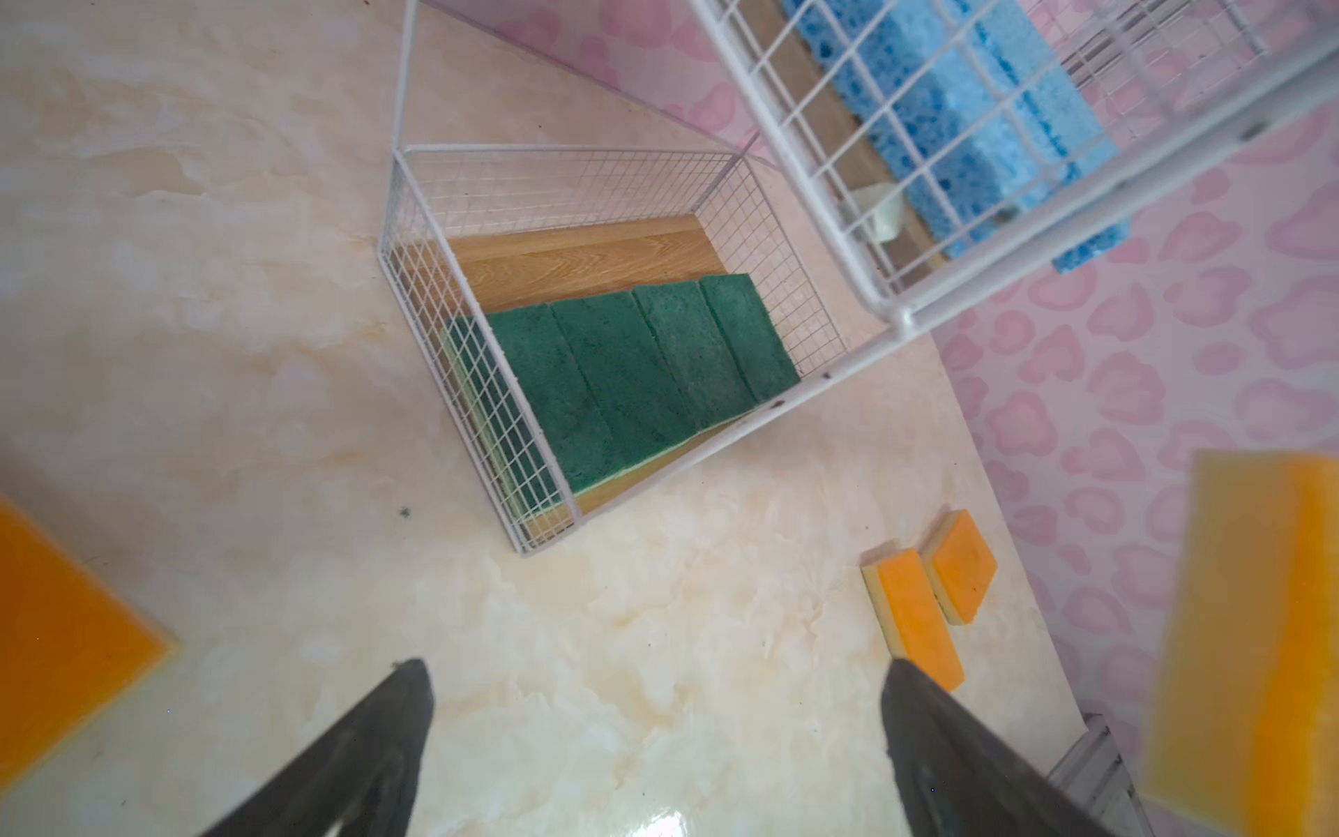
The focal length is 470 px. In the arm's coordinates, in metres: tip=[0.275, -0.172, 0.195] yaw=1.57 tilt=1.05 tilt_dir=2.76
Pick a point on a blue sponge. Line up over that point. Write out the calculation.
Blue sponge: pixel (987, 167)
Going straight down, the gripper lands at: (444, 682)
Offset right in the image ≈ 0.026 m
Offset up in the image ≈ 0.079 m
Image right, in the arm's axes = (cos(yaw), sin(yaw)) = (cos(1.57), sin(1.57)) = (0.001, 1.000)
Image up, in the arm's axes = (-sin(yaw), cos(yaw)) = (-1.000, 0.001)
Move = offset right × image right + offset up × image up = 0.026 × (0.001, 1.000) + 0.079 × (-1.000, 0.001) = (-0.079, 0.026) m
Goal = tip + move = (0.275, -0.172) + (-0.079, 0.026) = (0.196, -0.146) m
Distance to move = √((-0.079)² + 0.026²) = 0.083 m
Already lined up (within 0.02 m)? 0.083 ≥ 0.02, so no
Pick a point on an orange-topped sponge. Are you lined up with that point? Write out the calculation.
Orange-topped sponge: pixel (909, 614)
Going straight down, the gripper lands at: (444, 682)
Offset right in the image ≈ 0.384 m
Offset up in the image ≈ 0.043 m
Image right, in the arm's axes = (cos(yaw), sin(yaw)) = (cos(1.57), sin(1.57)) = (0.001, 1.000)
Image up, in the arm's axes = (-sin(yaw), cos(yaw)) = (-1.000, 0.001)
Move = offset right × image right + offset up × image up = 0.384 × (0.001, 1.000) + 0.043 × (-1.000, 0.001) = (-0.043, 0.384) m
Goal = tip + move = (0.275, -0.172) + (-0.043, 0.384) = (0.232, 0.212) m
Distance to move = √((-0.043)² + 0.384²) = 0.386 m
Lined up (within 0.02 m)? 0.386 ≥ 0.02, so no
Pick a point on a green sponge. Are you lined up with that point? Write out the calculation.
Green sponge: pixel (676, 312)
Going straight down, the gripper lands at: (444, 682)
Offset right in the image ≈ 0.122 m
Offset up in the image ≈ 0.241 m
Image right, in the arm's axes = (cos(yaw), sin(yaw)) = (cos(1.57), sin(1.57)) = (0.001, 1.000)
Image up, in the arm's axes = (-sin(yaw), cos(yaw)) = (-1.000, 0.001)
Move = offset right × image right + offset up × image up = 0.122 × (0.001, 1.000) + 0.241 × (-1.000, 0.001) = (-0.241, 0.122) m
Goal = tip + move = (0.275, -0.172) + (-0.241, 0.122) = (0.034, -0.050) m
Distance to move = √((-0.241)² + 0.122²) = 0.270 m
Lined up (within 0.02 m)? 0.270 ≥ 0.02, so no
